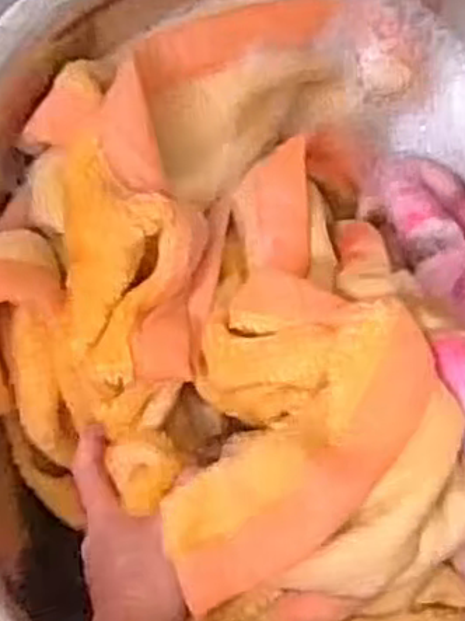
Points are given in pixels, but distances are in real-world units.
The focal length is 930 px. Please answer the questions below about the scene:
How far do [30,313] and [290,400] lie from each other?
173 millimetres

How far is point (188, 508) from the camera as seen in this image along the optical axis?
505 millimetres

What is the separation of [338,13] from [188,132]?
136mm

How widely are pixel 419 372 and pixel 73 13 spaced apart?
0.296 meters

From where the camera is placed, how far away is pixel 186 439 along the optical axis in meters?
0.591

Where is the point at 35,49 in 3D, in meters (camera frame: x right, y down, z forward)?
(-0.112, -0.148, 0.576)

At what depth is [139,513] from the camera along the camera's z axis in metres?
0.550

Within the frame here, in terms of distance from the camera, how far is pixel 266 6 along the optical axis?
0.621m

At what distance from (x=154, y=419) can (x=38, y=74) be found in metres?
0.215

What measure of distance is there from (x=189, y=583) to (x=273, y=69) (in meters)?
0.336

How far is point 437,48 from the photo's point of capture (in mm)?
688

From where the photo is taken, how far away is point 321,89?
0.656 meters

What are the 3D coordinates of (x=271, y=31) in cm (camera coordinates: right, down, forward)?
(2.6, -17.6, 62.7)

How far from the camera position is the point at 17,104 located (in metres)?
0.589

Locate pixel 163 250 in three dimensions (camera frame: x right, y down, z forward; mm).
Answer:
(-39, -33, 554)

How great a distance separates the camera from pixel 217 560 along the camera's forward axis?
1.628 feet

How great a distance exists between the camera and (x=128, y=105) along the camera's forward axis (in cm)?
56.6
